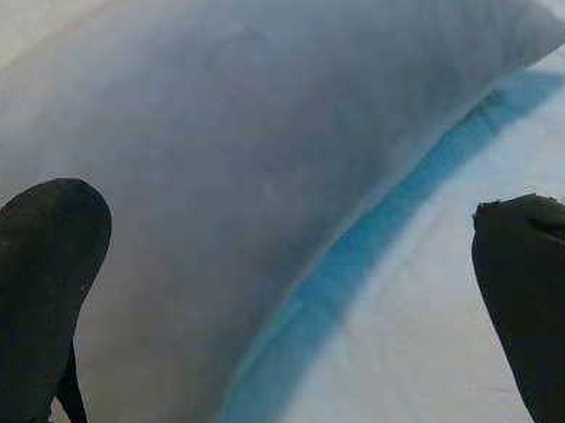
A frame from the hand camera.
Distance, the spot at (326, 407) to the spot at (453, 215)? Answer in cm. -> 14.3 cm
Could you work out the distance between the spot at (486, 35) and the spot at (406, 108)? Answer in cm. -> 8.9 cm
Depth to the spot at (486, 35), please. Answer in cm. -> 36.0 cm
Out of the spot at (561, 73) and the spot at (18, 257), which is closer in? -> the spot at (18, 257)
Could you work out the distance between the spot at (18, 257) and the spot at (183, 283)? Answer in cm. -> 15.9 cm
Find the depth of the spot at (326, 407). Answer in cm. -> 30.8 cm
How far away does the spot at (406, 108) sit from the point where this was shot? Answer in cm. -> 31.4 cm
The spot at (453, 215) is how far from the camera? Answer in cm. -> 37.6 cm
